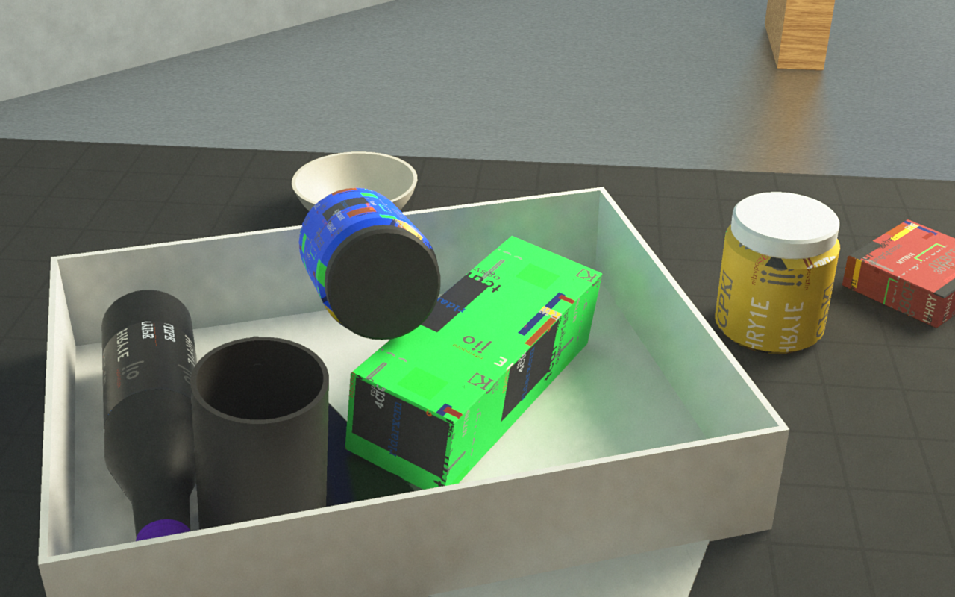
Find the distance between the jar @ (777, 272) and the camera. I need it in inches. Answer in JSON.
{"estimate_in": 32.6}
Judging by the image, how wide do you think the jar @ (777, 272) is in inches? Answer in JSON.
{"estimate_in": 3.0}
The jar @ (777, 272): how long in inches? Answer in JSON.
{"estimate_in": 4.5}
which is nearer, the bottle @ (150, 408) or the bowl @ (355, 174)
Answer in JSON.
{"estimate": "bottle"}
